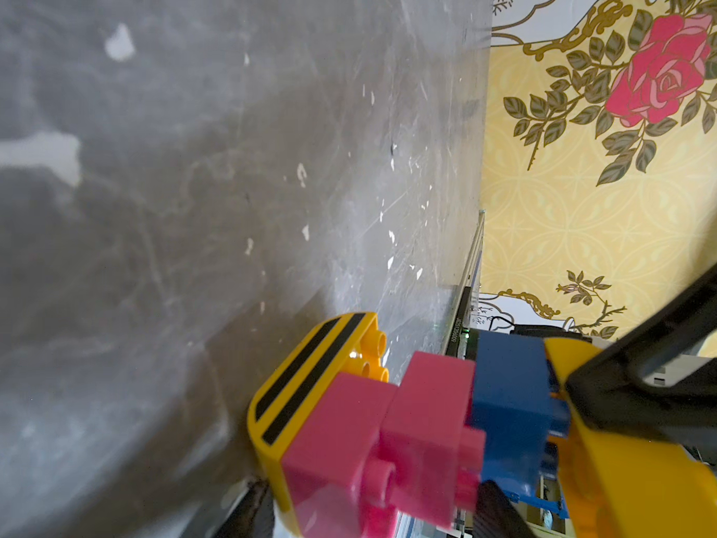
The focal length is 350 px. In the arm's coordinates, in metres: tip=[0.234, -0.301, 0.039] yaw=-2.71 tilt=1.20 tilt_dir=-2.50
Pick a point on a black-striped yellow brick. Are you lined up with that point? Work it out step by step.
Black-striped yellow brick: at (294, 391)
Spot straight below the gripper: (364, 500)
Gap right in the picture ≈ 0.002 m
Gap up in the picture ≈ 0.026 m
Picture right, in the arm's axes = (cos(yaw), sin(yaw)) = (cos(-2.71), sin(-2.71)) = (-0.908, -0.418)
Picture up, in the arm's axes = (-sin(yaw), cos(yaw)) = (0.418, -0.908)
Move = gap right · picture right + gap up · picture up = 0.002 · (-0.908, -0.418) + 0.026 · (0.418, -0.908) = (0.009, -0.024) m
New position = tip + move = (0.234, -0.301) + (0.009, -0.024) = (0.243, -0.325) m
Length of the move = √(0.009² + (-0.024)²) = 0.026 m
Lined up (within 0.02 m)? 0.026 ≥ 0.02, so no
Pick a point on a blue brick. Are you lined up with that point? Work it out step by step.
Blue brick: at (507, 400)
Spot straight below the gripper: (364, 500)
Gap right in the picture ≈ 0.017 m
Gap up in the picture ≈ 0.026 m
Picture right, in the arm's axes = (cos(yaw), sin(yaw)) = (cos(-2.71), sin(-2.71)) = (-0.908, -0.418)
Picture up, in the arm's axes = (-sin(yaw), cos(yaw)) = (0.418, -0.908)
Move = gap right · picture right + gap up · picture up = 0.017 · (-0.908, -0.418) + 0.026 · (0.418, -0.908) = (-0.005, -0.031) m
New position = tip + move = (0.234, -0.301) + (-0.005, -0.031) = (0.229, -0.332) m
Length of the move = √((-0.005)² + (-0.031)²) = 0.031 m
Lined up (within 0.02 m)? 0.031 ≥ 0.02, so no
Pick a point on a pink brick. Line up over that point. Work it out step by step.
Pink brick: at (333, 461)
Spot straight below the gripper: (364, 500)
Gap right in the picture ≈ -0.012 m
Gap up in the picture ≈ 0.020 m
Picture right, in the arm's axes = (cos(yaw), sin(yaw)) = (cos(-2.71), sin(-2.71)) = (-0.908, -0.418)
Picture up, in the arm's axes = (-sin(yaw), cos(yaw)) = (0.418, -0.908)
Move = gap right · picture right + gap up · picture up = -0.012 · (-0.908, -0.418) + 0.020 · (0.418, -0.908) = (0.019, -0.013) m
New position = tip + move = (0.234, -0.301) + (0.019, -0.013) = (0.253, -0.314) m
Length of the move = √(0.019² + (-0.013)²) = 0.023 m
Lined up already (within 0.02 m)? 0.023 ≥ 0.02, so no
